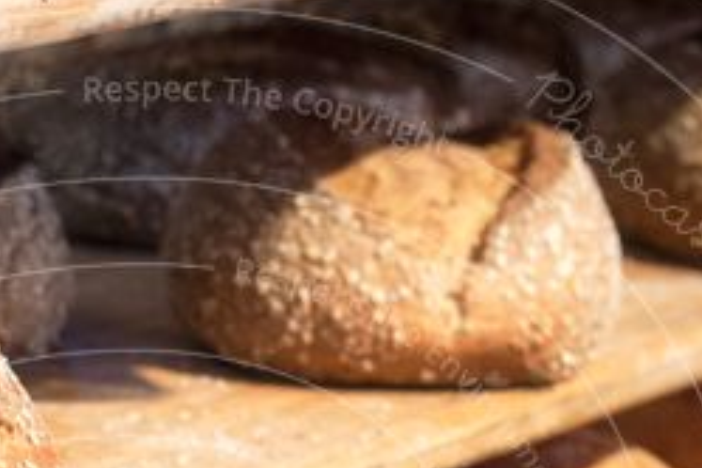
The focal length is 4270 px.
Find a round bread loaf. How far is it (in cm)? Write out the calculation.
Location: (396, 257)
Endpoints: (164, 246), (616, 269)
Size in the image = sqrt((616 - 164)^2 + (269 - 246)^2) = 453 px
True size ≈ 20.7 cm
Depth = focal length * true size / size in the image = 4270 * 20.7 / 453 = 195.1 cm
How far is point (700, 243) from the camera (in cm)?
221.6
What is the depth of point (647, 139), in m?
2.22
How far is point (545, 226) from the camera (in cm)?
197.1
